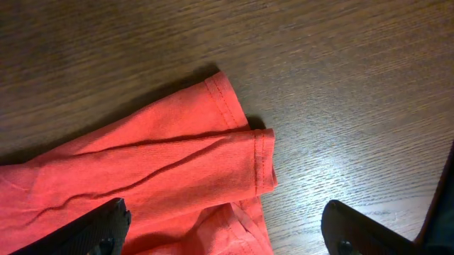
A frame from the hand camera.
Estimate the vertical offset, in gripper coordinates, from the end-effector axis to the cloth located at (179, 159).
Down: 22 mm.
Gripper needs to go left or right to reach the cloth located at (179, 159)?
Left.
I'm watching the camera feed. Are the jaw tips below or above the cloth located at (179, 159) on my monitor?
Below.
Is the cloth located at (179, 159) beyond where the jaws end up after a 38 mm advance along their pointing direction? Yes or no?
Yes.
